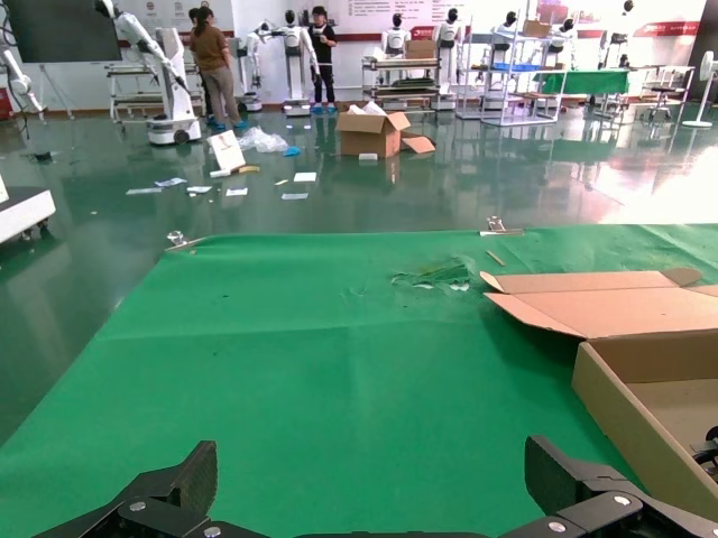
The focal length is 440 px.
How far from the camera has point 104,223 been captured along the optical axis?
8.465 ft

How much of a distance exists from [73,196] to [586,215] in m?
3.355

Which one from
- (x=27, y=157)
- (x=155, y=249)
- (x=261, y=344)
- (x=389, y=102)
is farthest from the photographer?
(x=389, y=102)

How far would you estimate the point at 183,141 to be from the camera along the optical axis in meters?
4.548

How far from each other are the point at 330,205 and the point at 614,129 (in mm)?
3589

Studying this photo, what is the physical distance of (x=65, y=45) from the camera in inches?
171.69

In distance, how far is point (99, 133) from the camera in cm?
475.4

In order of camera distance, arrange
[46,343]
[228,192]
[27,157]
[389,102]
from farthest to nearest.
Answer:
[389,102] > [27,157] > [228,192] > [46,343]

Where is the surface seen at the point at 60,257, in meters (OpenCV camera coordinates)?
(-1.495, -0.049, 2.203)

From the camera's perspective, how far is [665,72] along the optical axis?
539.3 centimetres

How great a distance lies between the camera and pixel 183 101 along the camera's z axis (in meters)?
4.444

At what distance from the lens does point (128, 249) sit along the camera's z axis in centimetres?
228.7

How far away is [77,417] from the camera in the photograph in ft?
1.442

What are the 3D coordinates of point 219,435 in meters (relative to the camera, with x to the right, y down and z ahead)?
(-0.130, 0.160, 0.416)

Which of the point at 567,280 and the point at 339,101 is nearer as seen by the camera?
the point at 567,280

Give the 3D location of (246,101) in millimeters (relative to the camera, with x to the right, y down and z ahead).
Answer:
(-1404, -2119, 5613)

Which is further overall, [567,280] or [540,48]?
[540,48]

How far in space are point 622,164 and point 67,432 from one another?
411.3cm

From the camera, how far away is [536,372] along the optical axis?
0.480m

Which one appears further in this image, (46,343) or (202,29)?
(202,29)

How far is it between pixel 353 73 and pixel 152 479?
20.511 ft

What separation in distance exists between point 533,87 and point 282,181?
11.041 feet

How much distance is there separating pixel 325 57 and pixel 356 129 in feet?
7.010
